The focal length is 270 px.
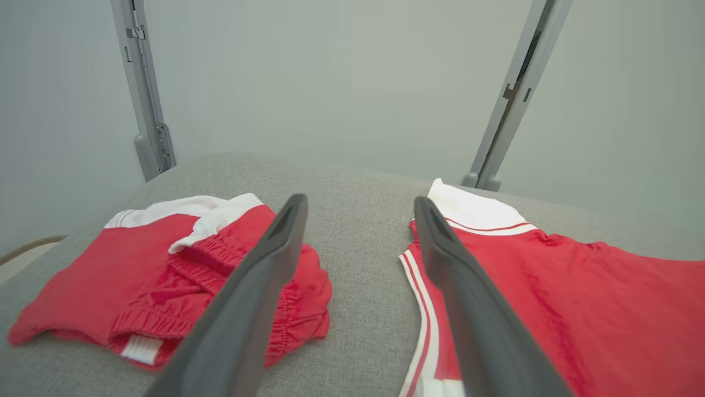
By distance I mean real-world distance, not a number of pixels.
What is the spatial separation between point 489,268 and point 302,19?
687 millimetres

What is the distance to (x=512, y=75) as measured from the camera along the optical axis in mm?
666

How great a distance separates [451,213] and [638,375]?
0.682 ft

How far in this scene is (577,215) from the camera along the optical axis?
41.3 centimetres

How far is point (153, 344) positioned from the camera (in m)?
0.16

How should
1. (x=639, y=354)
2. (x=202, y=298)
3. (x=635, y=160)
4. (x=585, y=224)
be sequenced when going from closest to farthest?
(x=202, y=298) → (x=639, y=354) → (x=585, y=224) → (x=635, y=160)

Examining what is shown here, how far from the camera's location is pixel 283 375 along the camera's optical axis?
17.5 centimetres

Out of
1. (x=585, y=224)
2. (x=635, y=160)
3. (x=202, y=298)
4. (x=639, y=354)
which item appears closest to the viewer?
(x=202, y=298)

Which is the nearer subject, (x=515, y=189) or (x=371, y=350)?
(x=371, y=350)

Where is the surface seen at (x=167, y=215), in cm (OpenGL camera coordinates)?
(-19.0, -2.7, -27.2)

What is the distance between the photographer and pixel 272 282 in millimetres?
74

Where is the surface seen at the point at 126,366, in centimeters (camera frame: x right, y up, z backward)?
(-14.8, -11.6, -16.6)

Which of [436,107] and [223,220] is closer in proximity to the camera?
[223,220]

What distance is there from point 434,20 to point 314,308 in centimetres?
69.3

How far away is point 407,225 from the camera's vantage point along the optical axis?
12.63 inches

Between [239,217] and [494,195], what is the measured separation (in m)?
0.39

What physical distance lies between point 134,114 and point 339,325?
31.13 inches

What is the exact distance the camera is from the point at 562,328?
0.711 ft

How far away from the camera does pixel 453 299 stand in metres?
0.07

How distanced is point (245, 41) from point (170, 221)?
24.14 inches

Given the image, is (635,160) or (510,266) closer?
(510,266)

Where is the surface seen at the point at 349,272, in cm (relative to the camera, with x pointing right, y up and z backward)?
(-0.3, -7.7, -24.9)

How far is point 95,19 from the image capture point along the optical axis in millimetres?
535
